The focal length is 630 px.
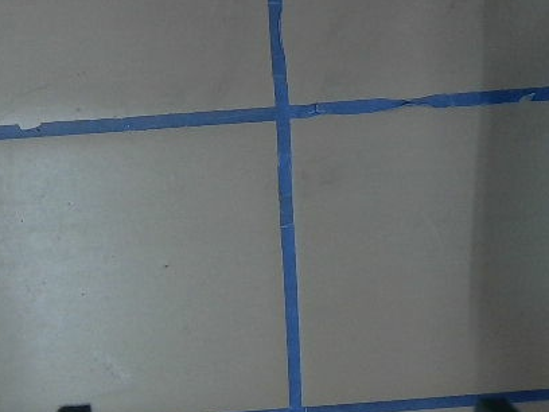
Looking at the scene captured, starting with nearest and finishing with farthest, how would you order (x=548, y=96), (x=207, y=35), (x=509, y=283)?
(x=207, y=35), (x=548, y=96), (x=509, y=283)

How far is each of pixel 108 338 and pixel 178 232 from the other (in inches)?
4.00

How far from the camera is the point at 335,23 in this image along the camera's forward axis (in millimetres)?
441

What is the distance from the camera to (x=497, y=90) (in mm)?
462

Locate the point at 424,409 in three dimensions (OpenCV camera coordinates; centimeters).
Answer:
(12.0, 16.3, 51.5)

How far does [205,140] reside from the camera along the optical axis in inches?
17.81

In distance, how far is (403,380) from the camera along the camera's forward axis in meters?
0.507

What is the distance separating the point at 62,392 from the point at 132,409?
0.057 m

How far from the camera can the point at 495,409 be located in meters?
0.140

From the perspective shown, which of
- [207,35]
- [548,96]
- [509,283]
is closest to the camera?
[207,35]

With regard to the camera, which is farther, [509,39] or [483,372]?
[483,372]

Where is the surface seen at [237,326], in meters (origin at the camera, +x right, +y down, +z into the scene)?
(-0.029, 0.093, 0.486)

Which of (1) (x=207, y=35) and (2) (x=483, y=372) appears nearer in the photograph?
(1) (x=207, y=35)

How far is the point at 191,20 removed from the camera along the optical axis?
43.3cm

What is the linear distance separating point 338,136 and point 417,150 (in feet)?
0.195

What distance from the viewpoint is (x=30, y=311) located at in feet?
1.544

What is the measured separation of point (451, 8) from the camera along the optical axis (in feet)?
1.462

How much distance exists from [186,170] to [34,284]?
5.75 inches

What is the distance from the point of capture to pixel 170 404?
0.497 m

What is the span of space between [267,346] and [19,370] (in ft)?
0.638

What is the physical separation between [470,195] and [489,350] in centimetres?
12.7

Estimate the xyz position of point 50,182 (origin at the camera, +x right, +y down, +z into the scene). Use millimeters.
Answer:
(-164, -17, 450)
